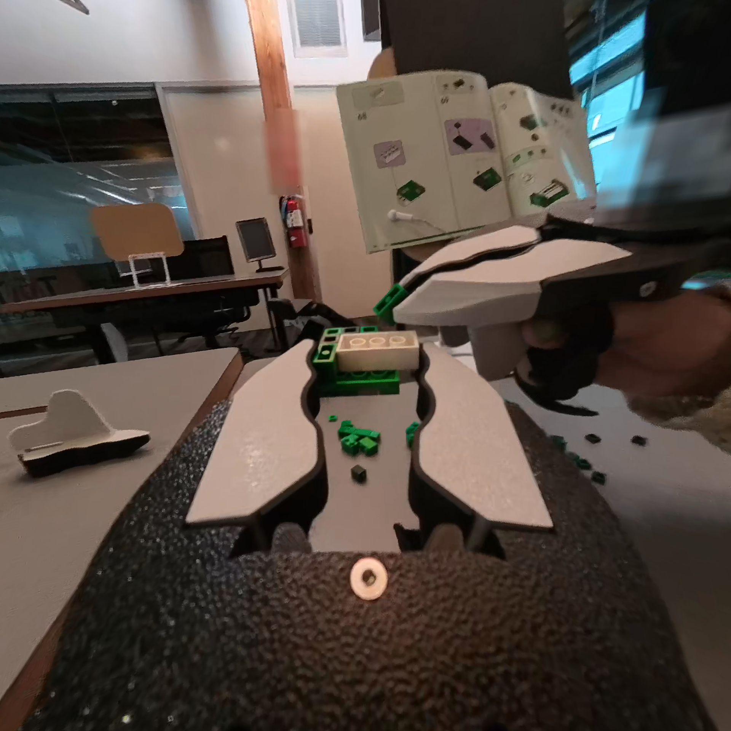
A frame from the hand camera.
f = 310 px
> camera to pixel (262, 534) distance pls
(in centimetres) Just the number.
6.4
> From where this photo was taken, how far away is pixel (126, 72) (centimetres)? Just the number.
276.7
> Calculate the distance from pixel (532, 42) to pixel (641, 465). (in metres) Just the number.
0.527
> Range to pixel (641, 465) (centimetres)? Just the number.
23.1
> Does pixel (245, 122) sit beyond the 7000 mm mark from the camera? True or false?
false
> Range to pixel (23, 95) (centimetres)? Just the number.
276.5
